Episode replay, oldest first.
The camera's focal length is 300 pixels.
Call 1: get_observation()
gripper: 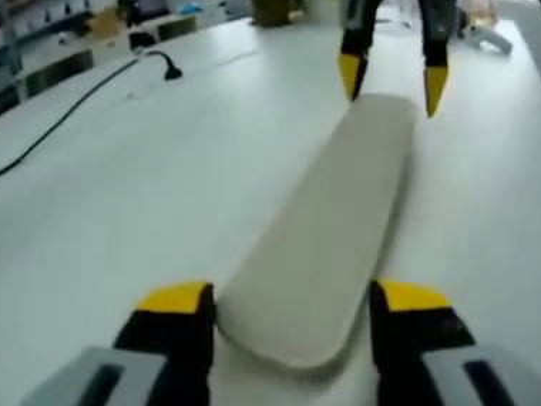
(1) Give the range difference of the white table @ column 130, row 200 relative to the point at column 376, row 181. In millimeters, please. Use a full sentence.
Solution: Seen from the camera, the white table @ column 130, row 200 lies further off than the point at column 376, row 181 by about 58 mm.
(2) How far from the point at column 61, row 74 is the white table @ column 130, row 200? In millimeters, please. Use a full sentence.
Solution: The distance separating the white table @ column 130, row 200 and the point at column 61, row 74 is roughly 3455 mm.
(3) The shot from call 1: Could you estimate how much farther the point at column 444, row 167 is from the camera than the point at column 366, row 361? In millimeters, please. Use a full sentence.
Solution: The additional distance from the camera to the point at column 444, row 167, beyond the point at column 366, row 361, is 91 mm.
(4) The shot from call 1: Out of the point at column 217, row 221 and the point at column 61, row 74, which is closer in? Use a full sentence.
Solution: In the depth comparison of the point at column 217, row 221 and the point at column 61, row 74, the closer one is the point at column 217, row 221.
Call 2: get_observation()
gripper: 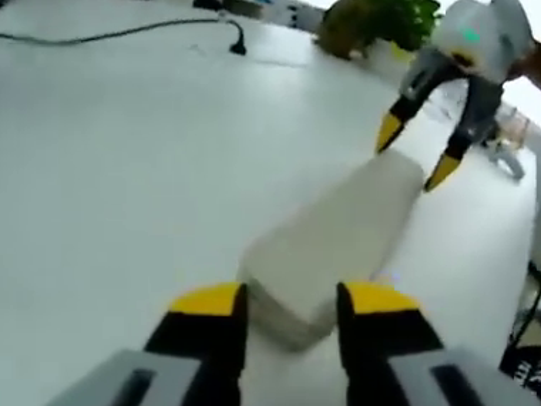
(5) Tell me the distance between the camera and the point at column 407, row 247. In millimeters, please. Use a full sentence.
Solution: From the lens, the point at column 407, row 247 is about 233 mm away.
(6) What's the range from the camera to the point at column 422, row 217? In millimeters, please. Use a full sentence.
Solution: The point at column 422, row 217 appears at a camera distance of 278 mm.
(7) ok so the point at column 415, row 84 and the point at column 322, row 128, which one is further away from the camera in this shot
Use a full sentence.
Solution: Of the two, the point at column 415, row 84 and the point at column 322, row 128, the farther is the point at column 322, row 128.
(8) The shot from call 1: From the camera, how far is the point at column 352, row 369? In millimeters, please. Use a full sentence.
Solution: From where the picture was taken, the point at column 352, row 369 is about 113 mm away.
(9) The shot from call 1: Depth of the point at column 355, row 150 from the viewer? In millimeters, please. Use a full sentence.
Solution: The camera is separated from the point at column 355, row 150 by 191 mm.
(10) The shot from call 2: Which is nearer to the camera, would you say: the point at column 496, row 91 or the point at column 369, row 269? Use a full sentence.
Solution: Between the point at column 496, row 91 and the point at column 369, row 269, the one more in the foreground is the point at column 369, row 269.
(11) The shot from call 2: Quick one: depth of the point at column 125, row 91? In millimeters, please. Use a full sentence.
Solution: Along the camera's viewing axis, the point at column 125, row 91 is 276 mm out.
